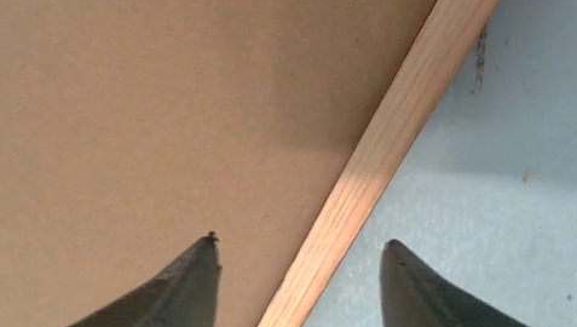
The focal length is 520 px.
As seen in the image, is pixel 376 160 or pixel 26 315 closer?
pixel 376 160

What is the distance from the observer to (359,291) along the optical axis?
0.194 metres

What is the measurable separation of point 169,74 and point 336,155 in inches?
2.68

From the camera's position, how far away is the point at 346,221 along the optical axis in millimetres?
181

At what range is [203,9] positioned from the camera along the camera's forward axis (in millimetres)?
181

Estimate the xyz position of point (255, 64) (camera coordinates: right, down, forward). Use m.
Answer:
(-0.011, -0.033, 0.179)

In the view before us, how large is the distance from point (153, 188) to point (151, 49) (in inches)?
2.14

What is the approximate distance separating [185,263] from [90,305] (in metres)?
0.158

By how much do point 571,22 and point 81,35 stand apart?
0.168 metres

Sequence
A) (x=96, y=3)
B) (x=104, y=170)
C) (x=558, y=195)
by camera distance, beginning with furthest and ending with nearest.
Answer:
(x=104, y=170) → (x=96, y=3) → (x=558, y=195)

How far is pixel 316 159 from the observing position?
181 mm

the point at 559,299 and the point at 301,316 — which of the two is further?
the point at 301,316

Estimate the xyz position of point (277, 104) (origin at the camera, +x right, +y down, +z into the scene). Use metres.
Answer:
(-0.004, -0.020, 0.180)

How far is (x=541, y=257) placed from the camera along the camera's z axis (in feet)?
0.539

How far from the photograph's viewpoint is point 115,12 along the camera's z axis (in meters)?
0.194

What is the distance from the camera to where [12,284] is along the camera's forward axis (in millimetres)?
274

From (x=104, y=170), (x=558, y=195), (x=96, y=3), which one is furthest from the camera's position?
(x=104, y=170)

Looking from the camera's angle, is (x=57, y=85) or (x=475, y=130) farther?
(x=57, y=85)

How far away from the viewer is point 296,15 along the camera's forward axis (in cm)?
17.0

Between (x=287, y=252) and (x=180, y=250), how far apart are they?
0.155ft

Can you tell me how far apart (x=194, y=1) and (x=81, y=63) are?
0.057 metres

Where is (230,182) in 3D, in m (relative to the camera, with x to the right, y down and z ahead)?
(-0.021, 0.007, 0.195)

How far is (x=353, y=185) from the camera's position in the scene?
0.582ft
